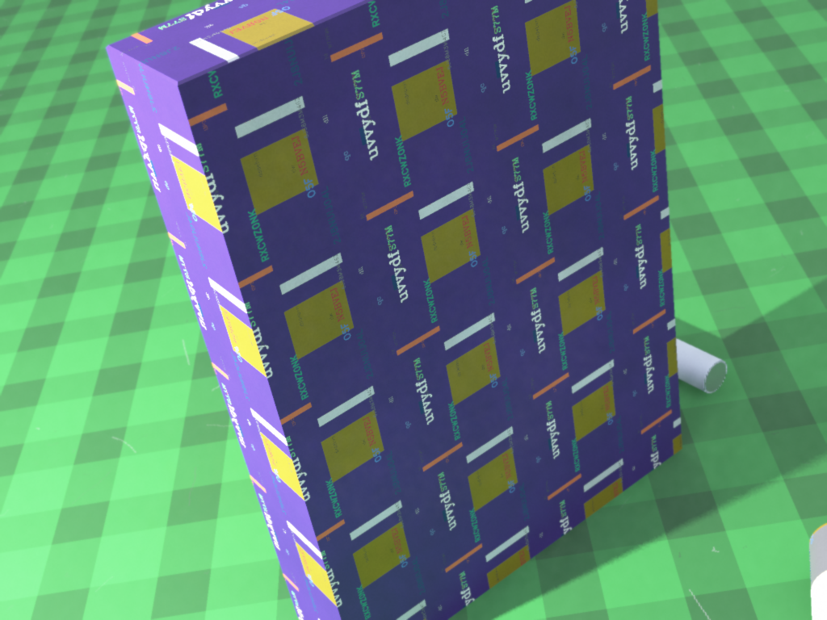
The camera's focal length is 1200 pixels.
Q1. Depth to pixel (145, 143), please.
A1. 396 millimeters

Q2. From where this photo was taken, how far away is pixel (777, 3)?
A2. 992 millimeters

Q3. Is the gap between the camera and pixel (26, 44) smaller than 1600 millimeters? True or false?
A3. true

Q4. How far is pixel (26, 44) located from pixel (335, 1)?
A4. 934 millimeters

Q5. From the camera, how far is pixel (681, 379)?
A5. 623 millimeters

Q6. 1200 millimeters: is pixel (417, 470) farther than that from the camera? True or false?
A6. false

